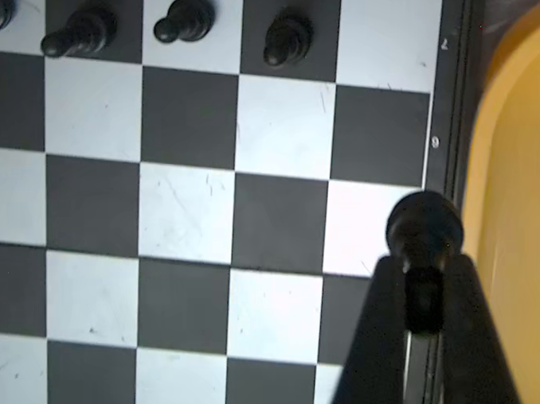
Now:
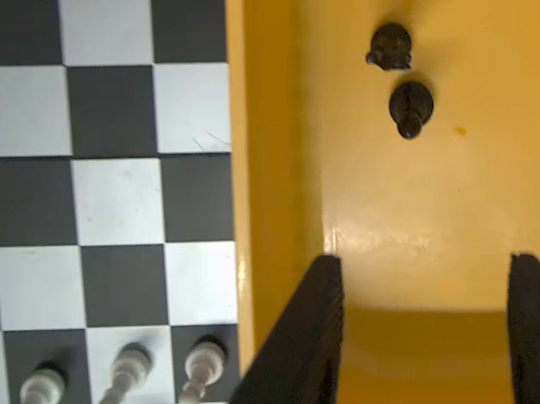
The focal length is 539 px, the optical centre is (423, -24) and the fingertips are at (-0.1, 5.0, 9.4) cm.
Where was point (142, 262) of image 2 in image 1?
[291, 380]
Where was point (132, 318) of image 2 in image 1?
out of view
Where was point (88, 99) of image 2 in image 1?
[255, 207]
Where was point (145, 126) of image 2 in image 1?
[311, 242]
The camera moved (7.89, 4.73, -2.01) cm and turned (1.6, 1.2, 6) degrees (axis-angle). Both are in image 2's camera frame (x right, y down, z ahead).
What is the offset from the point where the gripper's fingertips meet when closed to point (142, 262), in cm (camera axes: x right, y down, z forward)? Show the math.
In image 1: (291, 380)
Lens distortion: small
Corrected for the turn = (291, 380) rotated by (-1.6, -1.2, -6) degrees = (321, 419)
Disparity in x = 321 − 142 = 179 px
Pixels from centre = 321 − 423 = -102 px
Depth = (focal length × move right − pixels from centre × move ahead) / disparity = (539 × 7.89 − (-102) × (-2.01)) / 179 = (4252.71 − 205.02) / 179 = 4047.69 / 179 = 22.6 cm
Right of the camera ≈ -11.8 cm
Down from the camera ≈ 11.3 cm
Offset = (right, down, depth) − fingertips = (-11.8, 11.3, 22.6) − (-0.1, 5.0, 9.4) = (-11.7, 6.3, 13.2) cm
Between the fingers? no
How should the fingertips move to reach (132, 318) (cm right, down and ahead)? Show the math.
In image 1: out of view, so can't triangulate
Depth by eye ≈ 23.1 cm
Right of the camera ≈ -12.5 cm
Down from the camera ≈ 13.8 cm
Offset = (right, down, depth) − fingertips = (-12.5, 13.8, 23.1) − (-0.1, 5.0, 9.4) = (-12.4, 8.8, 13.7) cm
Between the fingers? no
